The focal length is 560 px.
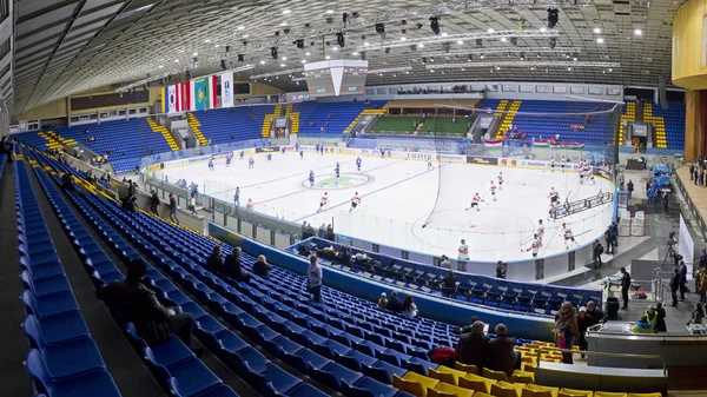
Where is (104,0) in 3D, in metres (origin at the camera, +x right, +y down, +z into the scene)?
(-2.37, -1.88, 5.36)

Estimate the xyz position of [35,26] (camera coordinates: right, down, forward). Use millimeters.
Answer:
(-2764, -1497, 4902)

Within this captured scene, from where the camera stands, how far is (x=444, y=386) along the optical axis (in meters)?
5.09

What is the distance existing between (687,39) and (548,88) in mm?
30619

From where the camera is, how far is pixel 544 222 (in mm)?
20812

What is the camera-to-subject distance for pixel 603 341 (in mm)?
7691

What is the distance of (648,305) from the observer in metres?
12.1

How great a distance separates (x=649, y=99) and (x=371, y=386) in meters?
42.9

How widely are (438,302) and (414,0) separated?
1548cm

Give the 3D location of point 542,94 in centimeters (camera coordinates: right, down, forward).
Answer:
(1551, -850, 4619)

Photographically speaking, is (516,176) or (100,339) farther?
(516,176)

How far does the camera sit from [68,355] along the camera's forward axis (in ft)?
11.3

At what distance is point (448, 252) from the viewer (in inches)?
676

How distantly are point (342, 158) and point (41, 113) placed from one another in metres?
23.9

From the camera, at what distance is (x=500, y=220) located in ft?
69.7

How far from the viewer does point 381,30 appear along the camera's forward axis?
69.1 ft

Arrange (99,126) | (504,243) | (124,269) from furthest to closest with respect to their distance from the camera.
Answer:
(99,126)
(504,243)
(124,269)

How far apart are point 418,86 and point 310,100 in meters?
13.6

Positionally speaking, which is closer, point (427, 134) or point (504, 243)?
point (504, 243)

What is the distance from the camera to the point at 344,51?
3888 cm

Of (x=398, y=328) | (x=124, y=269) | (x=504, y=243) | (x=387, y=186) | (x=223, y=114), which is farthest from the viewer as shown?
(x=223, y=114)

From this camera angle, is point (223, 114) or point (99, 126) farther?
point (223, 114)

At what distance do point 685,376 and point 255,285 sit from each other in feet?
20.3
